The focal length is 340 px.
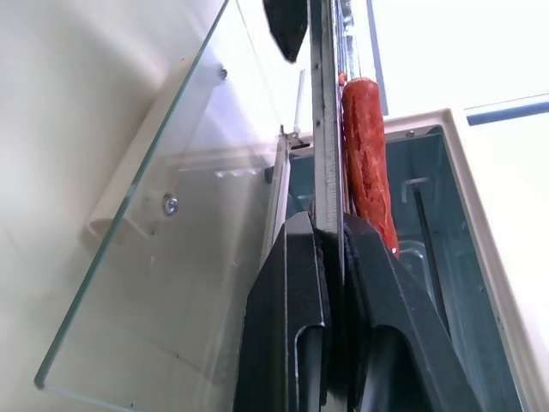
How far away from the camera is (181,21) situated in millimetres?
276

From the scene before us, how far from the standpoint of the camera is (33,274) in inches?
5.31

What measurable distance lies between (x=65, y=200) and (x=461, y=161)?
236 mm

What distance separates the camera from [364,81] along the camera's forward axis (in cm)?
12.1

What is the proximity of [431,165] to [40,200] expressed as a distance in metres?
0.270

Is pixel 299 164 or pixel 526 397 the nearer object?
pixel 526 397

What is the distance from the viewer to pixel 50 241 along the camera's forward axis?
0.144 m

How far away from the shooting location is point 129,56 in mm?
217

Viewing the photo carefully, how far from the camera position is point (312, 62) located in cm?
9.3

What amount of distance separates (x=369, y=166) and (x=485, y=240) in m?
0.121

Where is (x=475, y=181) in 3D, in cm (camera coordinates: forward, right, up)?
(21.1, 12.9, 1.6)

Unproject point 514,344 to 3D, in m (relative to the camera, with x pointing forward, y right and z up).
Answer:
(0.159, 0.116, -0.066)

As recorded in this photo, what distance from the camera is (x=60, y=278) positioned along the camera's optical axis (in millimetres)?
146

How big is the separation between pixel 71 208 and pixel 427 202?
0.269m

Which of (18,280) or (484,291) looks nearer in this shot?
(18,280)

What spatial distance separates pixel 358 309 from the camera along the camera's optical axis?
0.195 ft

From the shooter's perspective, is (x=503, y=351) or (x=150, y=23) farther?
(x=150, y=23)

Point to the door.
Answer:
[164,223]
